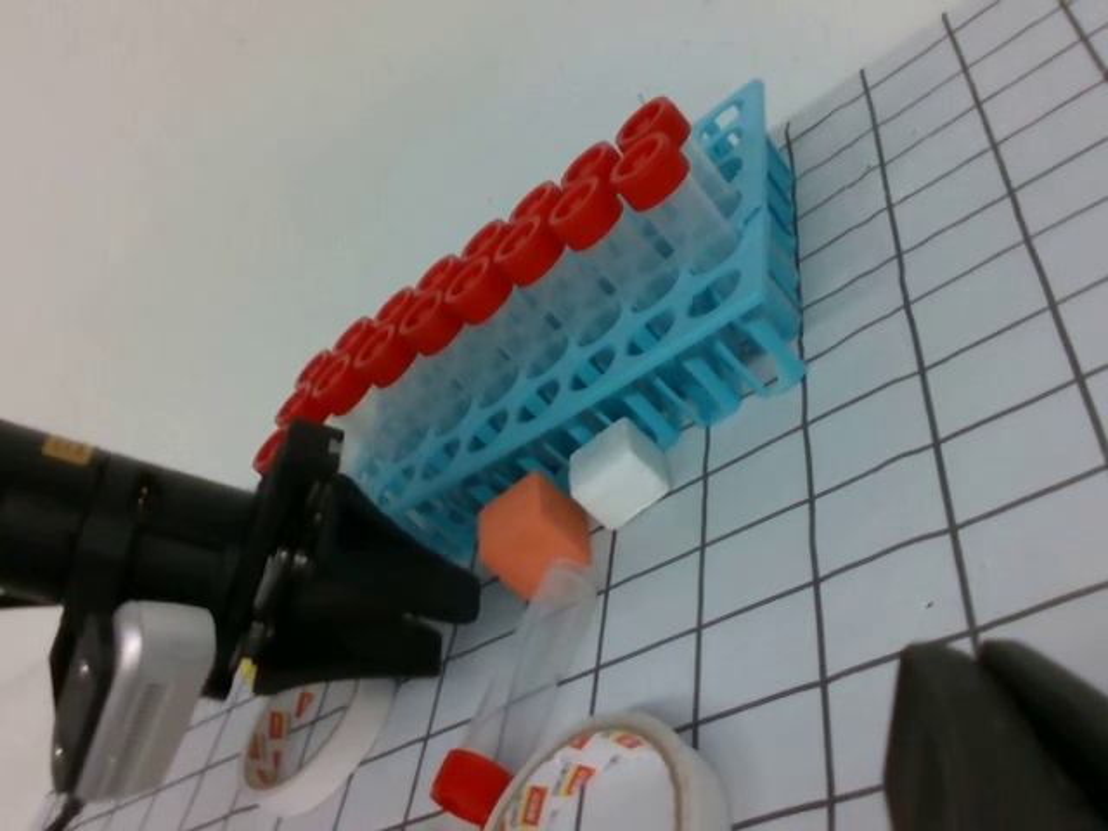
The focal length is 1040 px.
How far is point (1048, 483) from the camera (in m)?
0.304
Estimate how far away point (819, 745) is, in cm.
30.0
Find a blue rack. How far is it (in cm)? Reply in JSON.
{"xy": [679, 362], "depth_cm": 41.5}
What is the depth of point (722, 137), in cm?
50.4
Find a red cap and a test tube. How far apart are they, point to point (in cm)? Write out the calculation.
Red cap: at (660, 116), depth ≈ 41.6 cm
Test tube: at (547, 272), depth ≈ 43.6 cm
Offset across the image ≈ 7.3 cm
Depth offset = 43.6 - 41.6 = 2.0 cm
Total distance = √(offset across the image² + depth offset²) = √(7.3² + 2.0²) = 7.6 cm
